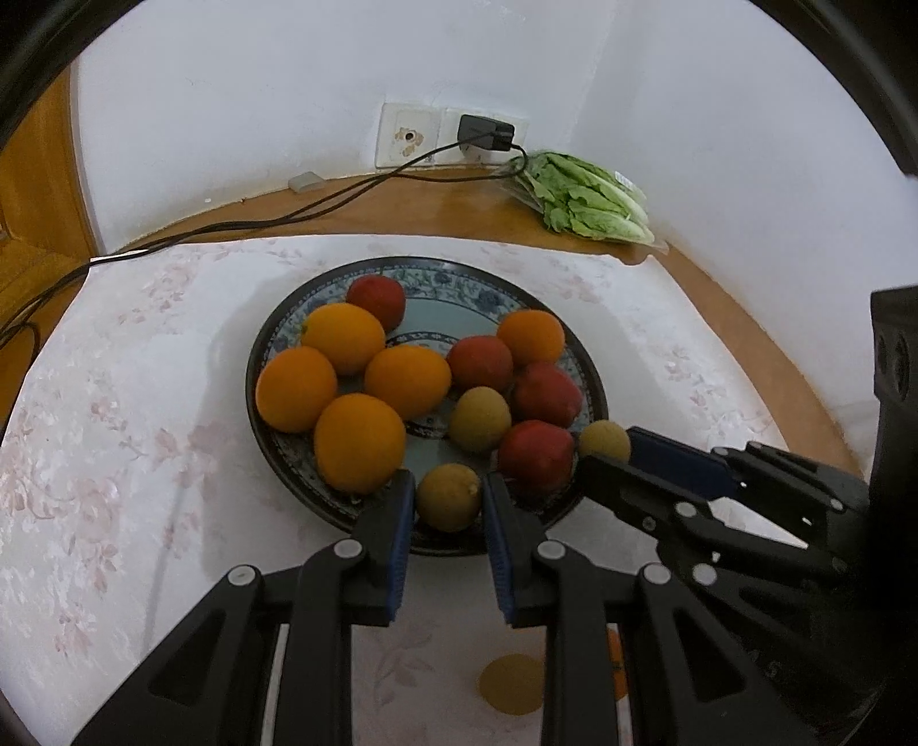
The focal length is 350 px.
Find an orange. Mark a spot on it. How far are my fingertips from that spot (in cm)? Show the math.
Where the fingertips would meet: pixel (443, 484), depth: about 13.1 cm
Orange: pixel (358, 441), depth: about 11.3 cm
Ahead = object depth - fingertip depth = 11.3 - 13.1 = -1.8 cm
Right of the fingertips: about -2.8 cm
Down from the fingertips: about -1.9 cm
Distance = sqrt(ahead^2 + right^2 + down^2) = sqrt((-1.8)^2 + (-2.8)^2 + (-1.9)^2) = 3.8 cm
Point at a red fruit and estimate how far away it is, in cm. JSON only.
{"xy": [377, 294], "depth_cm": 16.4}
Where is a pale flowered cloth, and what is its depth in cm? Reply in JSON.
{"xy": [179, 472], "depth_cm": 11.8}
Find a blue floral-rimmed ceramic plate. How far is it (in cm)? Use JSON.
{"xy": [454, 301], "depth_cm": 21.1}
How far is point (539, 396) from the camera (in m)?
0.145
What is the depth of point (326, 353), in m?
0.138
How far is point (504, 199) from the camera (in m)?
0.380
